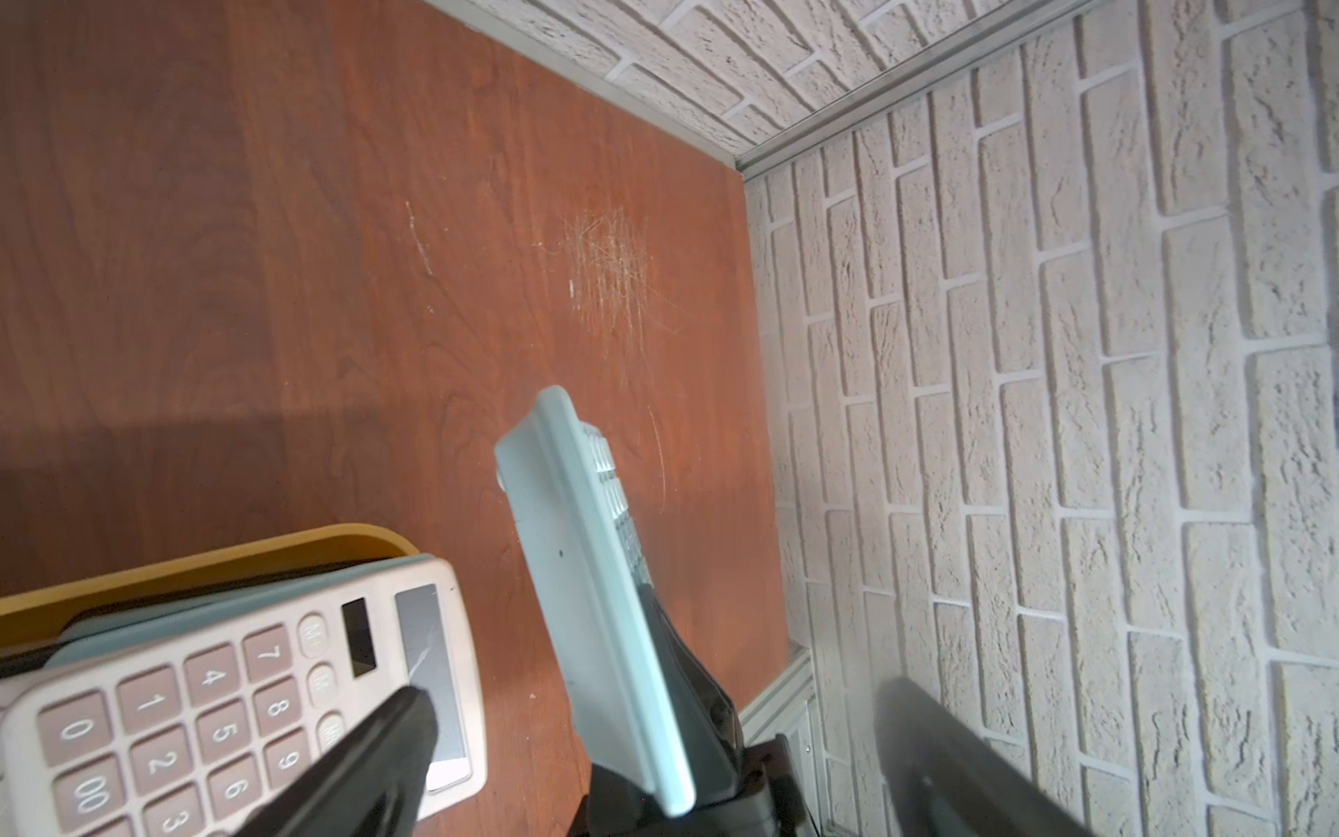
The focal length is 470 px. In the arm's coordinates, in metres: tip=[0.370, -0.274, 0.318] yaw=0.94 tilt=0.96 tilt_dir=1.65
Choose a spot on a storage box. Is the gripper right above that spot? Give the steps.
Storage box: pixel (180, 572)
Spot straight below the gripper: (357, 571)
Error right in the picture ≈ -0.060 m
Error up in the picture ≈ 0.003 m
Picture right, in the arm's axes = (cos(yaw), sin(yaw)) = (cos(0.94), sin(0.94)) = (0.590, 0.808)
Picture up, in the arm's axes = (-sin(yaw), cos(yaw)) = (-0.808, 0.590)
Move = error right × picture right + error up × picture up = -0.060 × (0.590, 0.808) + 0.003 × (-0.808, 0.590) = (-0.038, -0.047) m
New position = tip + move = (0.370, -0.274) + (-0.038, -0.047) = (0.332, -0.321) m
Length of the move = √((-0.038)² + (-0.047)²) = 0.060 m
Lined up (within 0.02 m)? 0.060 ≥ 0.02, so no
